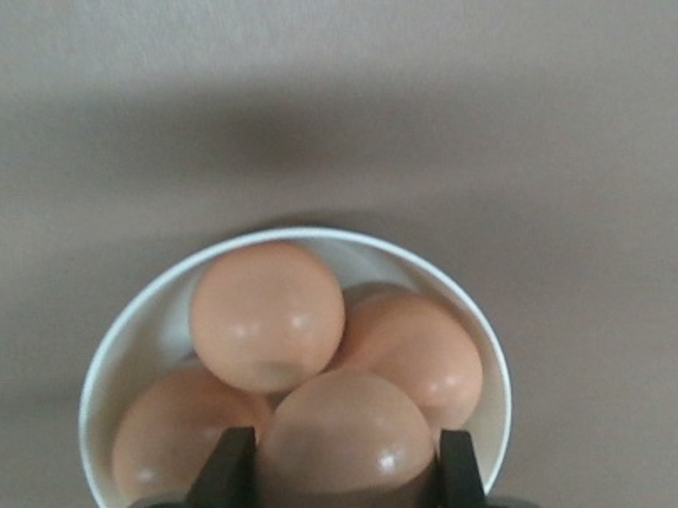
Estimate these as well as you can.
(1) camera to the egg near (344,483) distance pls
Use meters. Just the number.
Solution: 0.137
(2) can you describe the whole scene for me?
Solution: a white bowl holding four brown eggs sits on a plain greyish-brown surface. two dark gripper fingers reach in from the bottom edge, on either side of the closest egg. the rest of the surface is empty apart from some soft shadows.
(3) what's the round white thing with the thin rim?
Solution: it's a white bowl.
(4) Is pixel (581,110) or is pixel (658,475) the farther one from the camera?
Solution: pixel (658,475)
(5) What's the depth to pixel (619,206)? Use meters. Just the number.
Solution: 0.220
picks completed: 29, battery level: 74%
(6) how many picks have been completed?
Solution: 29 picks have been completed.
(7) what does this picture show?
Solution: it shows four brown eggs in a white bowl, with dark gripper fingers around the nearest one.
